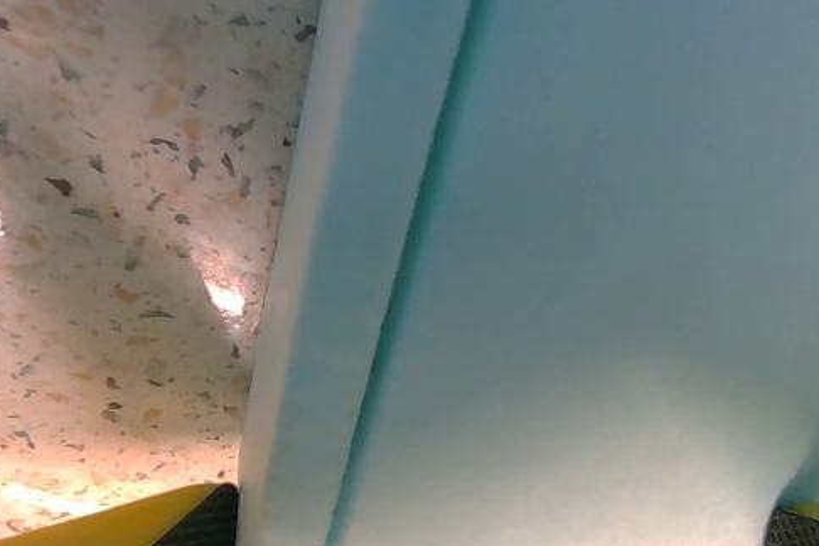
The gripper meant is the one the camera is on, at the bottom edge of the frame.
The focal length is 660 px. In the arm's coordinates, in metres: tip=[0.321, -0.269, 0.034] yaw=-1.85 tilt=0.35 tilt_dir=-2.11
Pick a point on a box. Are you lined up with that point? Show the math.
Box: pixel (636, 216)
Going straight down, the gripper lands at: (509, 523)
Error right in the image ≈ 0.012 m
Error up in the image ≈ 0.047 m
Image right, in the arm's axes = (cos(yaw), sin(yaw)) = (cos(-1.85), sin(-1.85)) = (-0.276, -0.961)
Image up, in the arm's axes = (-sin(yaw), cos(yaw)) = (0.961, -0.276)
Move = error right · image right + error up · image up = 0.012 · (-0.276, -0.961) + 0.047 · (0.961, -0.276) = (0.042, -0.025) m
New position = tip + move = (0.321, -0.269) + (0.042, -0.025) = (0.363, -0.294) m
Distance to move = √(0.042² + (-0.025)²) = 0.049 m
Lined up (within 0.02 m)? 0.049 ≥ 0.02, so no
